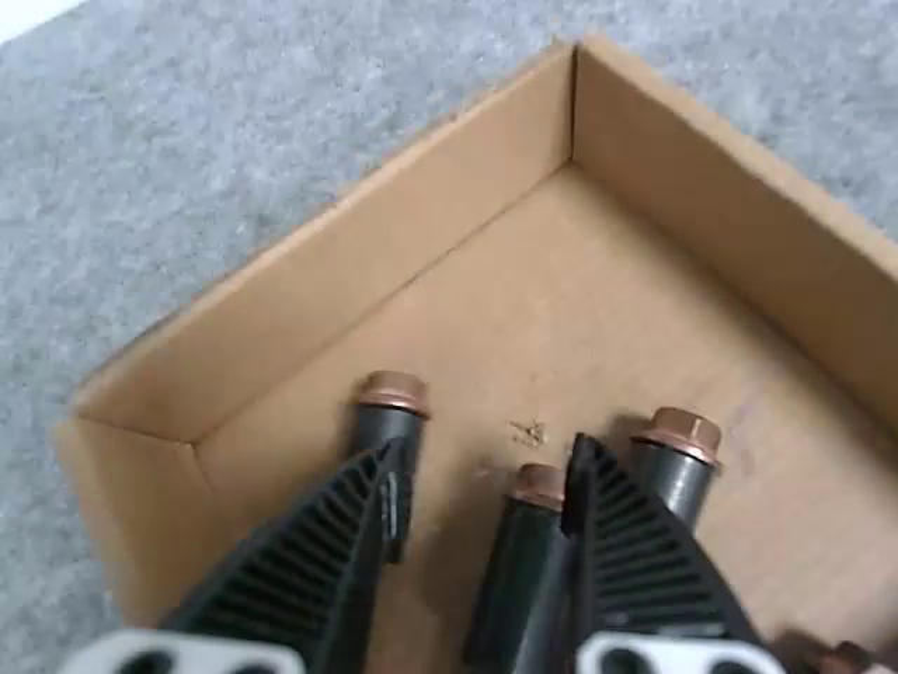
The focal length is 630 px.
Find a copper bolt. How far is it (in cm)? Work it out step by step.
Pixel: (387, 389)
Edges: (362, 384), (427, 398)
Span in the image = √((427 − 362)² + (398 − 384)²) = 66 px
Actual span ≈ 1.6 cm
Depth = focal length × actual span ÷ span in the image = 630 × 1.6 ÷ 66 = 15.3 cm
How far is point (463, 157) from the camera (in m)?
0.155
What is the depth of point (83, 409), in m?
0.137
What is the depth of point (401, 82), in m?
0.212
